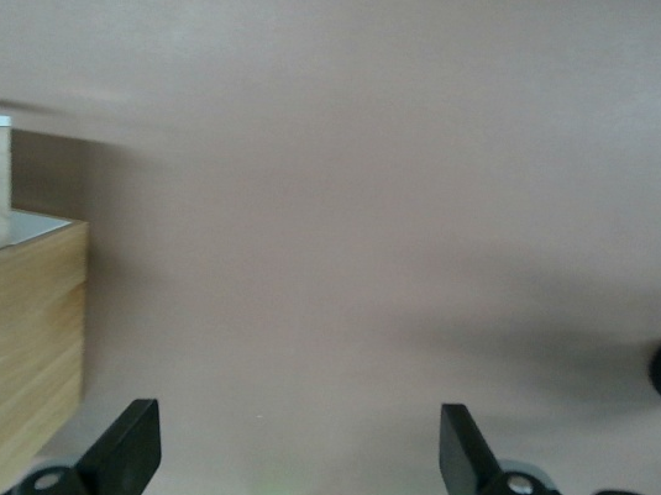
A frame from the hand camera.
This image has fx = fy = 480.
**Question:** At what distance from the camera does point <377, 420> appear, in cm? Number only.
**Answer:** 61.9

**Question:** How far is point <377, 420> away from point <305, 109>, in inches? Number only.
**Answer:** 15.6

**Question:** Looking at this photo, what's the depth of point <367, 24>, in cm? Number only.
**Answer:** 49.3

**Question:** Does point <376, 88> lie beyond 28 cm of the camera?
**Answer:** Yes.

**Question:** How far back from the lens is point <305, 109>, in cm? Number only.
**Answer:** 51.9

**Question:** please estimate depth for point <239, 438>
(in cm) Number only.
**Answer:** 63.8

